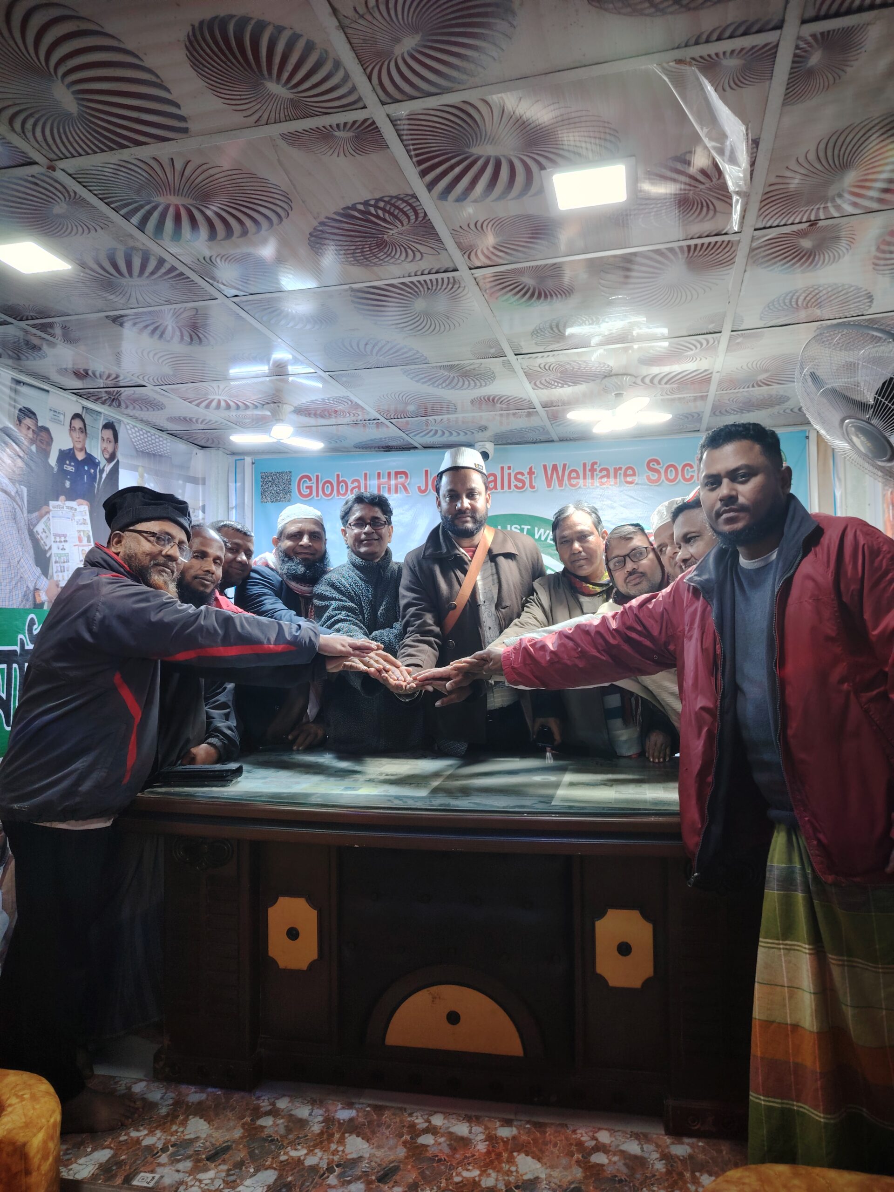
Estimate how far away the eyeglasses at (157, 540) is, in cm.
205.5
